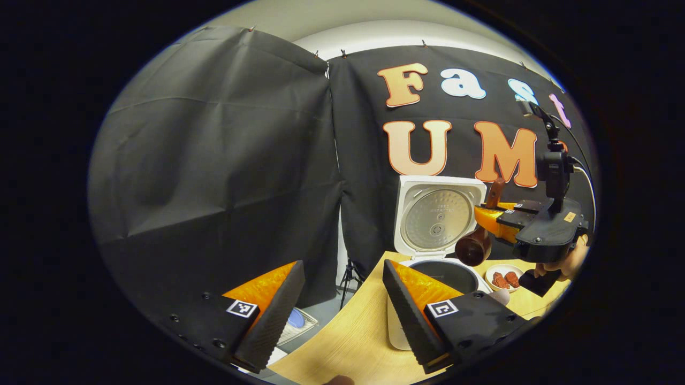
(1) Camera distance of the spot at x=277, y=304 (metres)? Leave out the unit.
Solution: 0.075
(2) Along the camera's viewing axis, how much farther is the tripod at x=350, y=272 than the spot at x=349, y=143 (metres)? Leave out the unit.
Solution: 0.223
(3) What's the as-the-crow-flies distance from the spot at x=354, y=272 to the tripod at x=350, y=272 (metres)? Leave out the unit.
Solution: 0.030
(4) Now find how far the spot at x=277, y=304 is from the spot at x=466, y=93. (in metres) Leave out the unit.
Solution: 0.990
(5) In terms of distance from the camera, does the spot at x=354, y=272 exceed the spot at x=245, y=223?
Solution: yes
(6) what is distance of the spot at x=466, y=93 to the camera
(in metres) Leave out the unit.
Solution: 0.515
